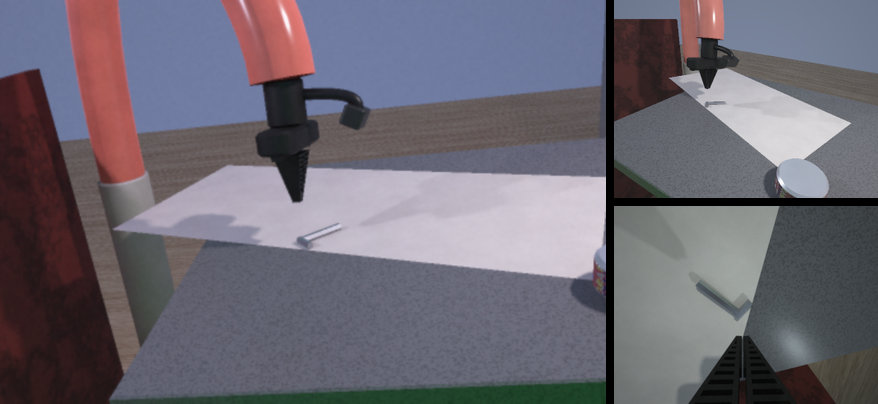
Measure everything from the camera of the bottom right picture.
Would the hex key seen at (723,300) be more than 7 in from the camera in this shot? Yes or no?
No.
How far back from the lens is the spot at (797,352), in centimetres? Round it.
21 cm or so.
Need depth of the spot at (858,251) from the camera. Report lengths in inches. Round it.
6 in.
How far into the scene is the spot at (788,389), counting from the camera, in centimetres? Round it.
Its depth is about 52 cm.
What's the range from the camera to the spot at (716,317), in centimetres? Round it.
16 cm or so.
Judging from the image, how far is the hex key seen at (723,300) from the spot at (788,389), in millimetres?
Around 555 mm, point to point.
